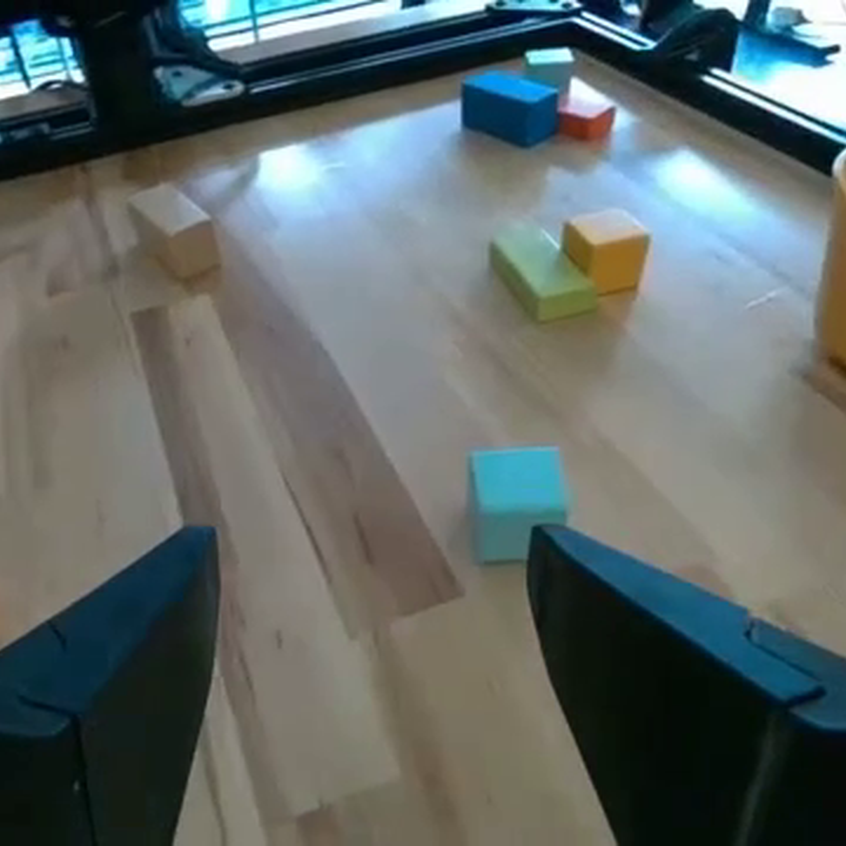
can u tell if the teal cube is left or right of gripper
right
What's the approach distance from the fingertips to the teal cube, in inches? Number only.
5
